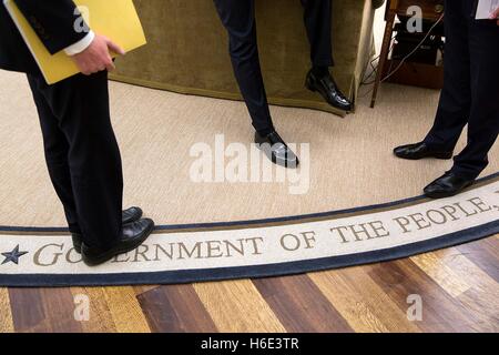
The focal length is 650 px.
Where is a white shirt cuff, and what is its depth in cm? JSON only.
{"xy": [80, 44], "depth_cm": 177.6}
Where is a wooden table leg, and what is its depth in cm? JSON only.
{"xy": [383, 56], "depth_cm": 313.6}
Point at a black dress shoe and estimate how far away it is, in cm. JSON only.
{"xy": [122, 244], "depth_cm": 232.4}
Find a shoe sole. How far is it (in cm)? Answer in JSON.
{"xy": [119, 251], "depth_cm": 233.3}
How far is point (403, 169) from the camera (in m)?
2.792
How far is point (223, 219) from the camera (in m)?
2.524
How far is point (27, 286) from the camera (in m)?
2.234
